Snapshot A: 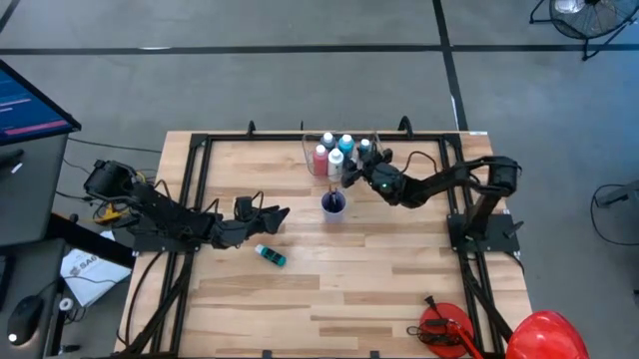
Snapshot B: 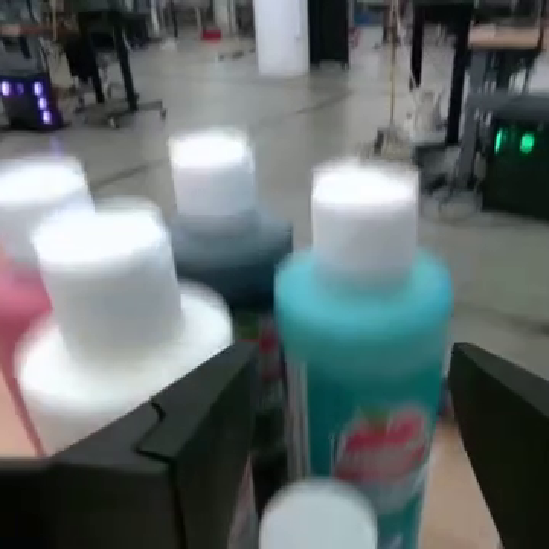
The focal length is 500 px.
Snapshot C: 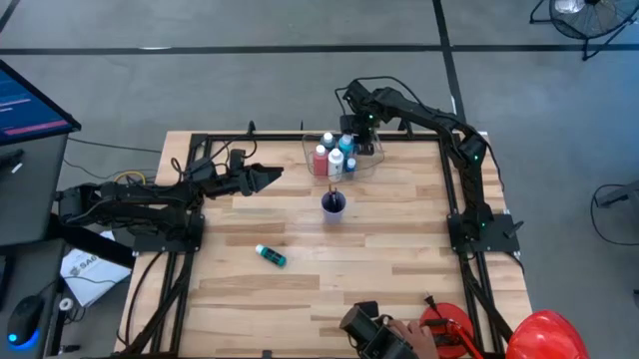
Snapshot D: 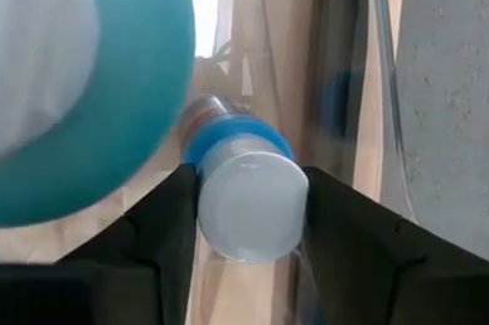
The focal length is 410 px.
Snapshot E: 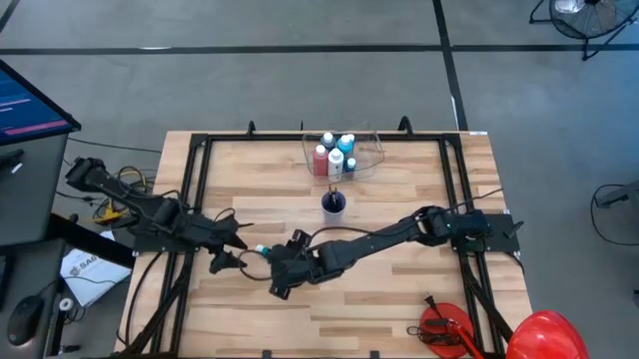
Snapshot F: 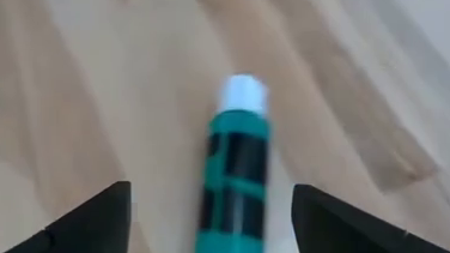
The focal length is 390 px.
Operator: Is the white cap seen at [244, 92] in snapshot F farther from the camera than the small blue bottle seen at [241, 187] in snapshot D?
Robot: Yep
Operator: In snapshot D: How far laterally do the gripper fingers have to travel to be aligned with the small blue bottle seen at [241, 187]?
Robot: 0.4 centimetres to the left
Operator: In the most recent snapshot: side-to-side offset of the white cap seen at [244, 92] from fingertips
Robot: 2.6 centimetres to the right
